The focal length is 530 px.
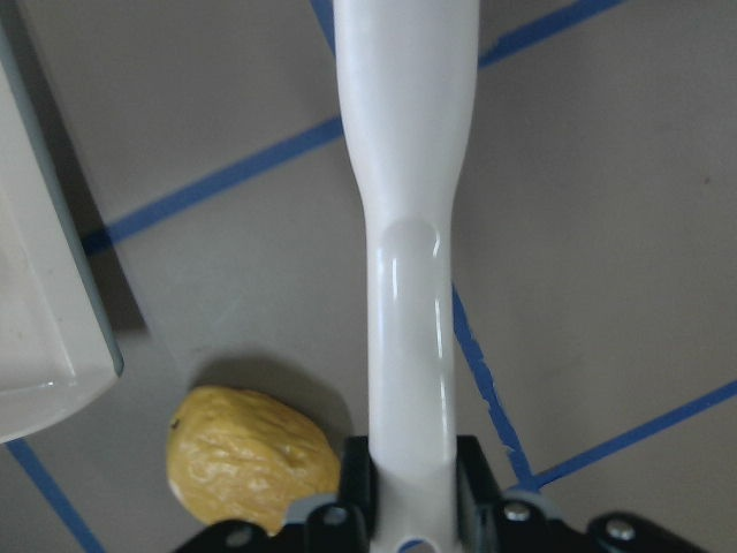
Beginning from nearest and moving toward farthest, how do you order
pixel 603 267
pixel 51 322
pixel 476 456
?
pixel 476 456 → pixel 51 322 → pixel 603 267

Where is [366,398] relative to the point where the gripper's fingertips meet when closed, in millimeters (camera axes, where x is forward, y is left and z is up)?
(138, 16, -10)

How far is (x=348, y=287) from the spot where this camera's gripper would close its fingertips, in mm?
134

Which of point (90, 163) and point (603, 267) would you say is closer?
point (90, 163)

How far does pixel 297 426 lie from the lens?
0.906 feet

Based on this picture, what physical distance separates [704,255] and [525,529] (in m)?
0.252

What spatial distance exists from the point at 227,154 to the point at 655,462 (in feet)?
1.016

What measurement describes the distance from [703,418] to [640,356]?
6.4 centimetres

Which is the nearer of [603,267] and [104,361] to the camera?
[104,361]

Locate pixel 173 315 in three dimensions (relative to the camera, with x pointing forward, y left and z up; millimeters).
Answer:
(273, 104, -22)

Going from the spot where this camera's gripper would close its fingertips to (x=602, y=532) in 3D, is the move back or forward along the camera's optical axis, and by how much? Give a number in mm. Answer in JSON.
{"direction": "back", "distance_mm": 54}

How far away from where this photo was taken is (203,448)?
26.0cm

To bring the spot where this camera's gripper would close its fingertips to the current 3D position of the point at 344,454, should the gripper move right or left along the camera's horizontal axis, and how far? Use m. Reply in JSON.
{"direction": "left", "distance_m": 0.019}

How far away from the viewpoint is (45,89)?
24.1cm

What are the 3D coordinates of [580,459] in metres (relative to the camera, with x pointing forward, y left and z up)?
(0.322, -0.125, -0.113)

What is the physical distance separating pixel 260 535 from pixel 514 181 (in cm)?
21.8

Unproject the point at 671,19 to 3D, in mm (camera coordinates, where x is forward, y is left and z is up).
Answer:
(264, -148, 127)

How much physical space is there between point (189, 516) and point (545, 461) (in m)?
0.211

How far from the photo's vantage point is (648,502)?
1.103ft

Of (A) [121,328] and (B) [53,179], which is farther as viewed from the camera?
(A) [121,328]

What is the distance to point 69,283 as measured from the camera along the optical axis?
0.853 ft

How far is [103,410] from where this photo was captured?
11.09 inches

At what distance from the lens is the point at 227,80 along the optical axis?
248mm

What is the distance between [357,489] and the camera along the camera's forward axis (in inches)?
5.00

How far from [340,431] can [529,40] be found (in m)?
0.228

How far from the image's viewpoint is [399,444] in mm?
135

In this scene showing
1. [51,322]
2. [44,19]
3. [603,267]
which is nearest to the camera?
[44,19]
